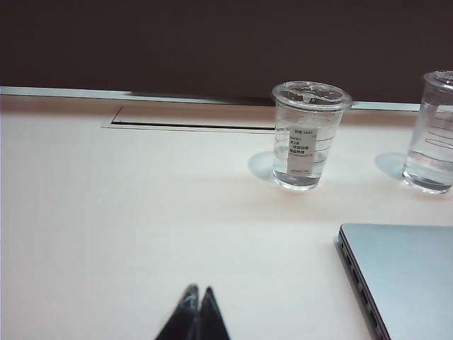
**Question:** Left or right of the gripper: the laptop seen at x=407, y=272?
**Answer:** right

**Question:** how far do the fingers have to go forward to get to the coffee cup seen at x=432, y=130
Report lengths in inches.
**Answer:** 12.9

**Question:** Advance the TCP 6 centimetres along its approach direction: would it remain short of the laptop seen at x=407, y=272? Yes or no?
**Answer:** Yes.

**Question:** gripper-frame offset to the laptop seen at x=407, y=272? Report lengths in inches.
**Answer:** right: 6.4; down: 5.5; forward: 5.7

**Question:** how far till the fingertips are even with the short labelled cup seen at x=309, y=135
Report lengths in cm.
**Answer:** 30.1

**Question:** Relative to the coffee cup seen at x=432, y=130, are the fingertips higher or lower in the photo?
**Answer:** Lower.

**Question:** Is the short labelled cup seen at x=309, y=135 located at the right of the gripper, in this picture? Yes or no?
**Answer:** Yes.

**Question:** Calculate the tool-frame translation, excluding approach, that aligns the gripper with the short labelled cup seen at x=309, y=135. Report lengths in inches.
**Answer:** right: 4.0; down: 2.9

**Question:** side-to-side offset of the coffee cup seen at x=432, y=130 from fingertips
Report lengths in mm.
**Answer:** right: 264

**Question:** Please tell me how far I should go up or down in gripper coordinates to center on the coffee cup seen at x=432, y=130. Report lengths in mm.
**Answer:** down: 78

